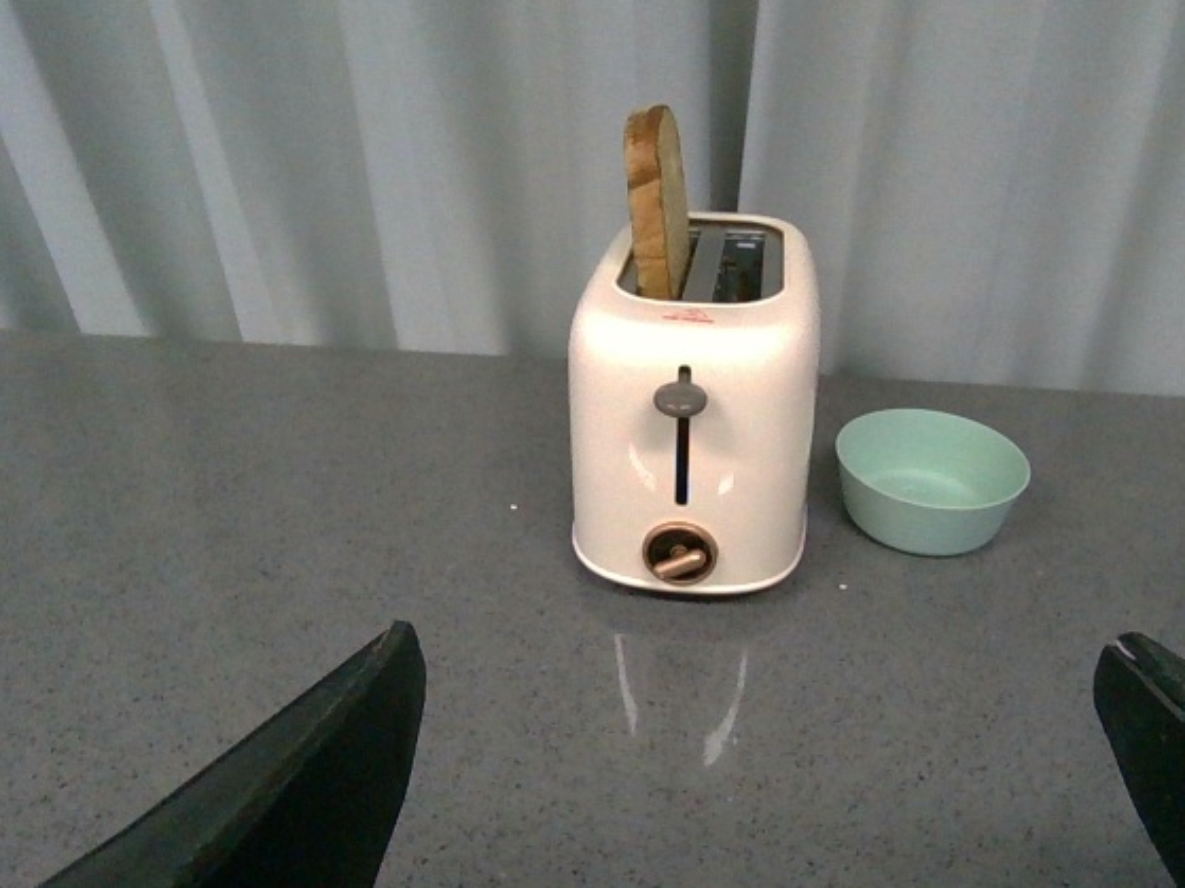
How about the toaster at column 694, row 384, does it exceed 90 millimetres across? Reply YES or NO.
YES
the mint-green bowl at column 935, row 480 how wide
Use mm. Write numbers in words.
one hundred thirteen millimetres
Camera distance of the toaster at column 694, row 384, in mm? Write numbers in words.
three hundred ninety-two millimetres
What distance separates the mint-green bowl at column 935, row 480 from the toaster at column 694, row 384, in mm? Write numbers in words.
two hundred fifty-eight millimetres
